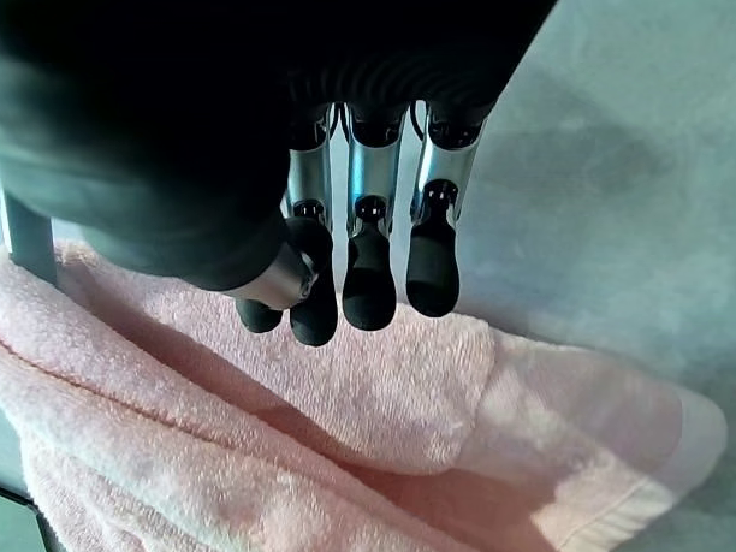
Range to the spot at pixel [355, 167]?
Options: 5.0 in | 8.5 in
5.0 in
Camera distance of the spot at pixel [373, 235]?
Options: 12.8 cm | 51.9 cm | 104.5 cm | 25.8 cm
12.8 cm
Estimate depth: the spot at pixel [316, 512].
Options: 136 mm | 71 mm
136 mm
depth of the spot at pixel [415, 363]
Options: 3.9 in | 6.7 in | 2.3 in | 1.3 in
6.7 in
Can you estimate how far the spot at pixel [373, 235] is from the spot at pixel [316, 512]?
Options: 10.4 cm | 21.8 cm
10.4 cm
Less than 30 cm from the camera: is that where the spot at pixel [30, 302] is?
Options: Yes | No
Yes
